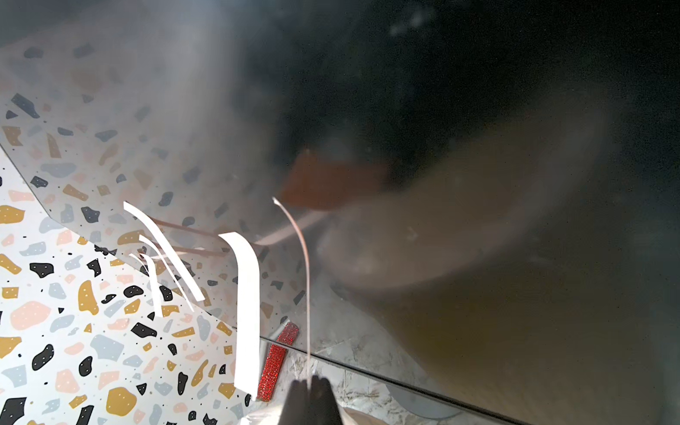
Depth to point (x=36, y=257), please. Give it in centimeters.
about 57.5 cm

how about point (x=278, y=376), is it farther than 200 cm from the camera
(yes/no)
no

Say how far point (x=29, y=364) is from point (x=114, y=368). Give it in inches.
about 6.1 in

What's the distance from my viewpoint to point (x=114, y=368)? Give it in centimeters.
about 61.7 cm

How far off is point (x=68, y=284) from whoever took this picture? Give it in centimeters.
about 60.1 cm

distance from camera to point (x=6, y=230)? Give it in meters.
about 0.554 m

